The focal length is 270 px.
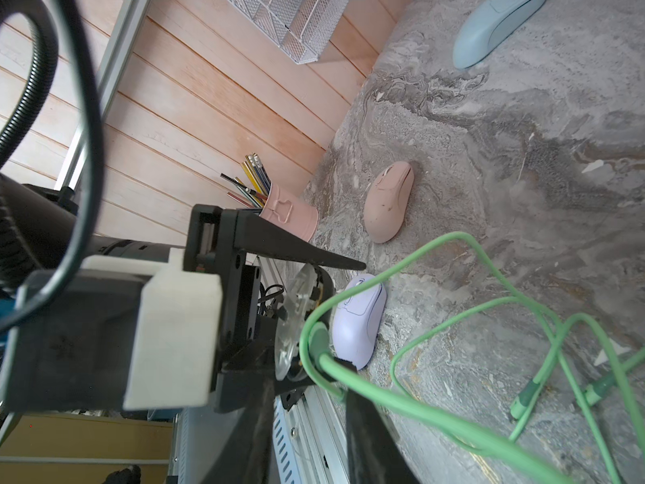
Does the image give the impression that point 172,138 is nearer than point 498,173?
No

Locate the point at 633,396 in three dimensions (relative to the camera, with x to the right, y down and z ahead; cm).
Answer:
(18.2, 8.4, 16.8)

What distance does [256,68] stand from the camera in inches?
22.20

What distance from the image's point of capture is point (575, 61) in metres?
0.26

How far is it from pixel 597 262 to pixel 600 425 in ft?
0.32

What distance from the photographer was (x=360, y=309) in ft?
1.05

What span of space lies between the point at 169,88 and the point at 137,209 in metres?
0.26

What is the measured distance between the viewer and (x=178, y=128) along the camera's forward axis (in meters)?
0.56

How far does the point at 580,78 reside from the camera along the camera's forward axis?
252 millimetres

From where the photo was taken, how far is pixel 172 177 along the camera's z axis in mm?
595

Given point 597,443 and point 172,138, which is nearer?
point 597,443

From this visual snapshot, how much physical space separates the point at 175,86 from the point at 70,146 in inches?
8.91

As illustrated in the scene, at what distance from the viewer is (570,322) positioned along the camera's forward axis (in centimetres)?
19.5

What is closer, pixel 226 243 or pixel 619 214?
pixel 226 243

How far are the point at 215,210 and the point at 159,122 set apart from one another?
0.54m

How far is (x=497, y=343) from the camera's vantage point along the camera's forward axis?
9.07 inches

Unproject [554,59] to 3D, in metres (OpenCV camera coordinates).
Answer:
(0.231, -0.169, 0.277)
